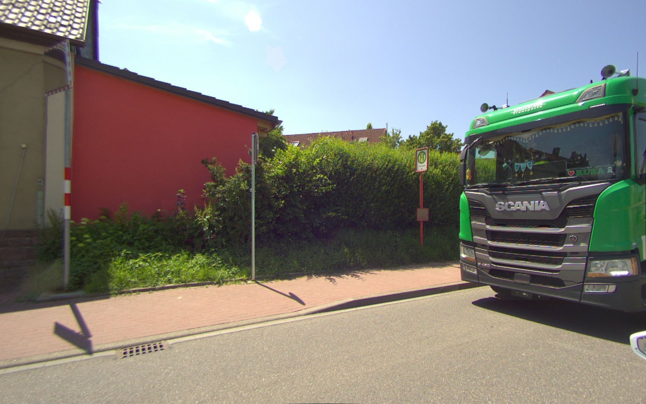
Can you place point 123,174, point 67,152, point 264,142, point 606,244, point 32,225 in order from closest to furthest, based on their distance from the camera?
point 606,244, point 32,225, point 67,152, point 123,174, point 264,142

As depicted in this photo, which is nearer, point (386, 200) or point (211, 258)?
point (211, 258)

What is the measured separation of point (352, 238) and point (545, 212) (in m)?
4.38

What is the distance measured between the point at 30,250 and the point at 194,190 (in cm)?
353

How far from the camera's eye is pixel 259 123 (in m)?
9.83

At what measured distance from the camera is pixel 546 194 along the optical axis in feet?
16.1

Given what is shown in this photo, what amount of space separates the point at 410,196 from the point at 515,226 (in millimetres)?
4673

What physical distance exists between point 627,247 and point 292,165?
6.28m

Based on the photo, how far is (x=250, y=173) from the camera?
645 cm

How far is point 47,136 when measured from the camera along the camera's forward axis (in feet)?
22.7

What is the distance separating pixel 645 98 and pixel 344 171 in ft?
19.3

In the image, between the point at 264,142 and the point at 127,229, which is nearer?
the point at 127,229

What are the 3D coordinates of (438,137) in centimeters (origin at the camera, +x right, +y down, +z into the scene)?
(1275, -722, 3744)

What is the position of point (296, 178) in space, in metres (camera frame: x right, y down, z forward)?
(-0.71, -0.60, 7.98)

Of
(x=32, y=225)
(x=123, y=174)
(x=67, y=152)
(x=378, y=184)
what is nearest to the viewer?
(x=32, y=225)

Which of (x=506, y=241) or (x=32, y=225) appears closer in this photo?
(x=506, y=241)

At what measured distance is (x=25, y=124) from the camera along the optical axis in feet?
22.2

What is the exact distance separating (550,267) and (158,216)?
829 centimetres

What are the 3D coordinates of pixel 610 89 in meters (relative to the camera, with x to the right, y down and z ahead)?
(3.56, -1.38, 4.15)

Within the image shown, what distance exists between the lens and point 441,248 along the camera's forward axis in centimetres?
941

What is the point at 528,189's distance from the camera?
5139mm

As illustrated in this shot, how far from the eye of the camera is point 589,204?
4427 millimetres

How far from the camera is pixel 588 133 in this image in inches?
243
